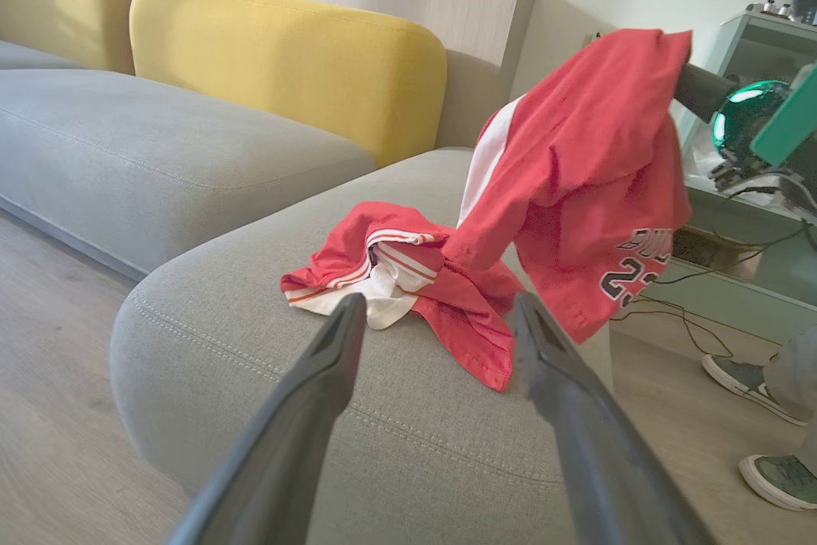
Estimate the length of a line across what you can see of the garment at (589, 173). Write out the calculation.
Actual size ~ 16.7 cm
Edges: (527, 271), (680, 33)
Size in pixels = sqrt((680 - 527)**2 + (271 - 33)**2) = 283 px
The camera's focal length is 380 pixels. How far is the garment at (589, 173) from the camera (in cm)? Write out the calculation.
Distance = focal length * actual size / size in pixels = 380 * 16.7 / 283 = 22.4 cm
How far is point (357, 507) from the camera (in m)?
0.314
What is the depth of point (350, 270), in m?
0.398
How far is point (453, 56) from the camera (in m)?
1.211
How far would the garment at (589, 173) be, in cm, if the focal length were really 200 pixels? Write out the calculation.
Distance = focal length * actual size / size in pixels = 200 * 16.7 / 283 = 11.8 cm
